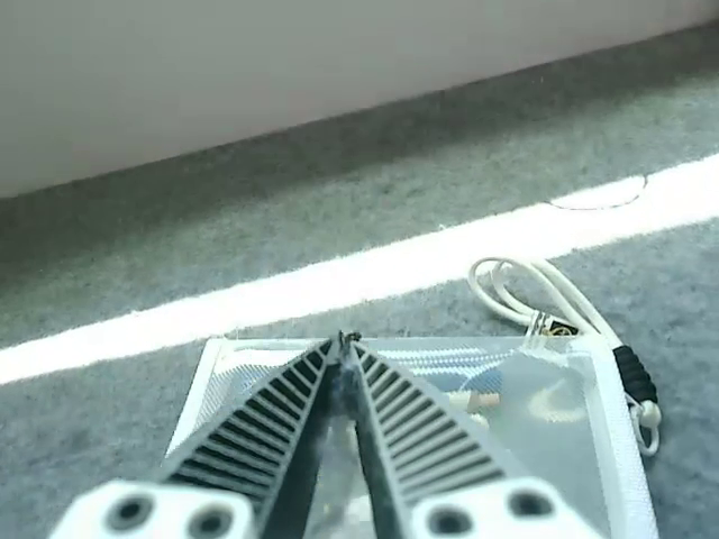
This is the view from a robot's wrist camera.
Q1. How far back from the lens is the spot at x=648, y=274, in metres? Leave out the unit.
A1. 0.305

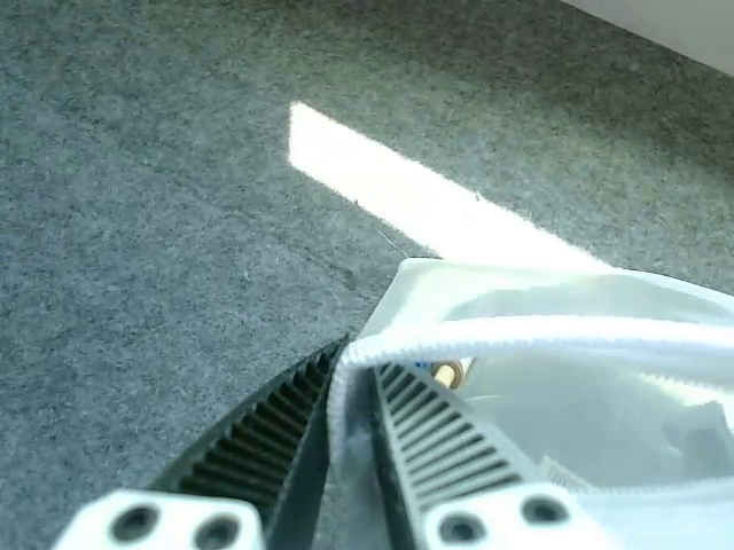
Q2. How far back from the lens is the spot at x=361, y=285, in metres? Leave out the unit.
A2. 0.304

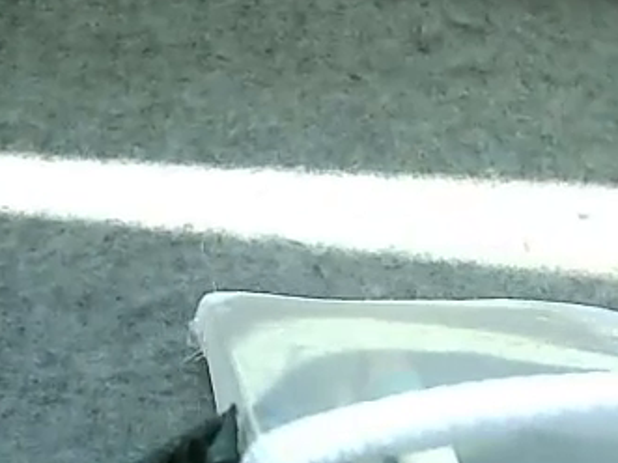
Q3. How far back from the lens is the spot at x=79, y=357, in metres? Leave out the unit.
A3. 0.303

